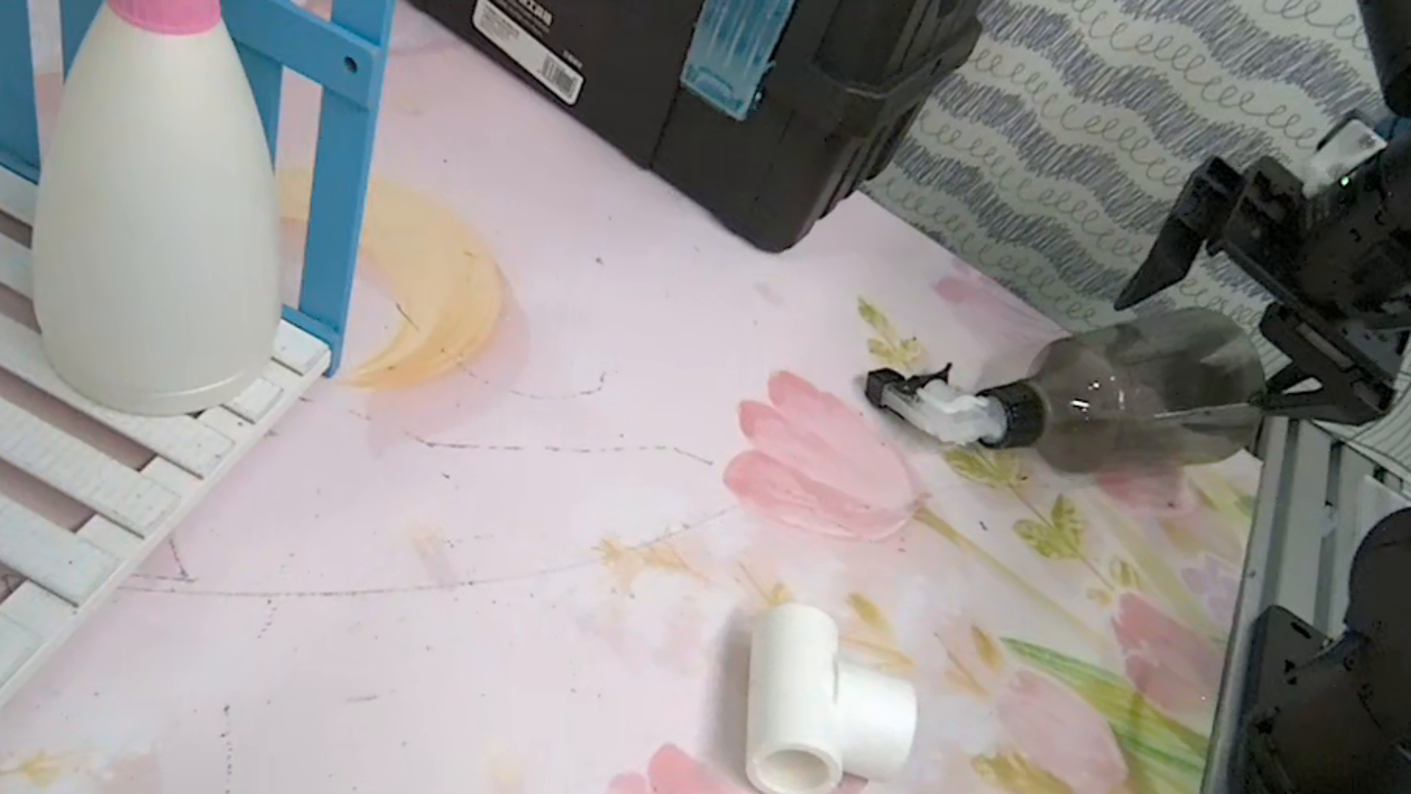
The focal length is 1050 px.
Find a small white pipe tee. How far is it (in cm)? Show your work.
Location: (827, 710)
Opposite edges: (749, 701), (916, 709)
Span in pixels = sqrt((916 - 749)**2 + (709 - 701)**2) = 167 px
Physical span ~ 6.1 cm
Depth = focal length * physical span / span in pixels = 1050 * 6.1 / 167 = 38.4 cm
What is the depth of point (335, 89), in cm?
37.3
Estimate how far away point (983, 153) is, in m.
0.746
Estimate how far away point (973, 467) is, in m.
0.560
